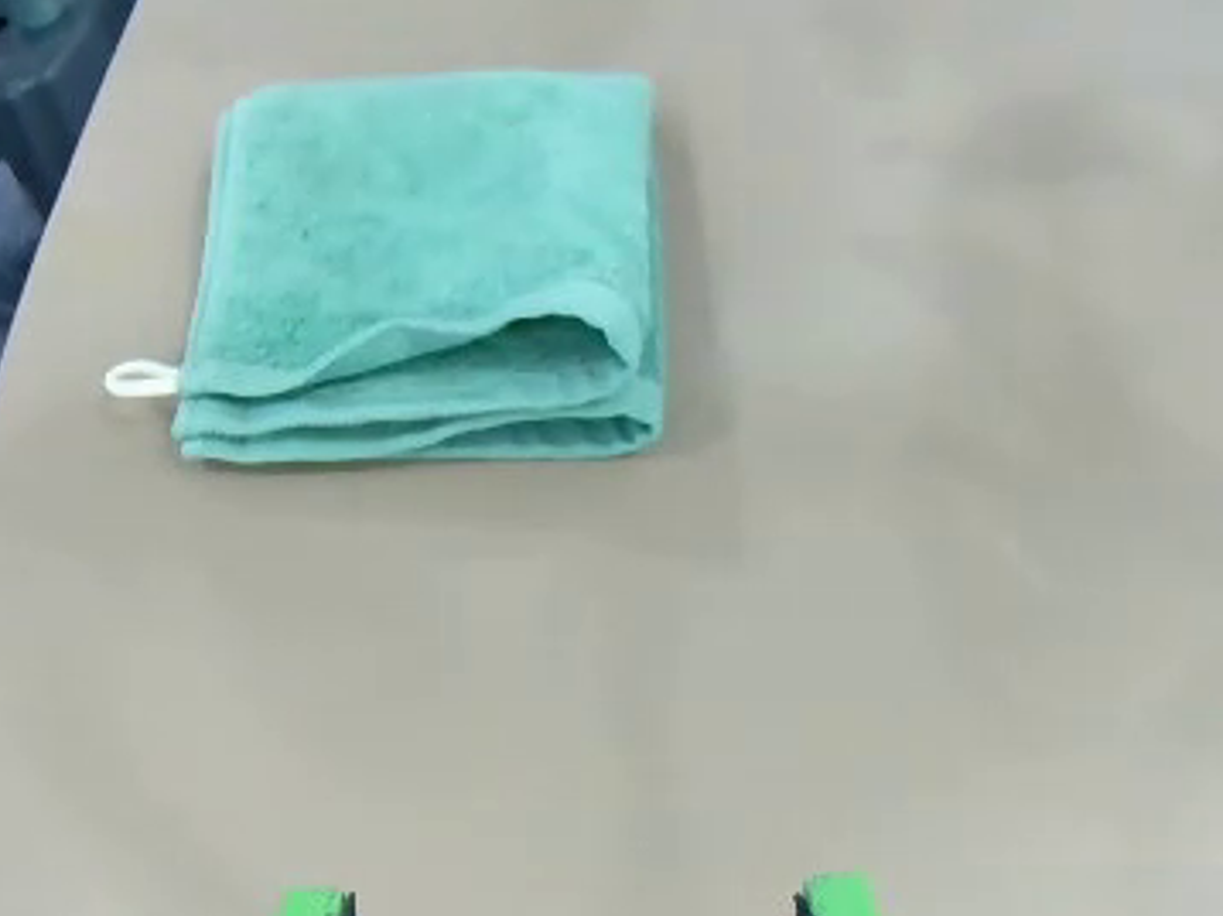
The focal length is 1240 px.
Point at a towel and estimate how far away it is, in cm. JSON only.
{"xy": [428, 275], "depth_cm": 43.9}
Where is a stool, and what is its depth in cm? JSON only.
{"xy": [5, 59], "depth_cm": 116.0}
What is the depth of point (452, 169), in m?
0.463
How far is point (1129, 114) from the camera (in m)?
0.508
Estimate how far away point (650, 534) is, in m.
0.416
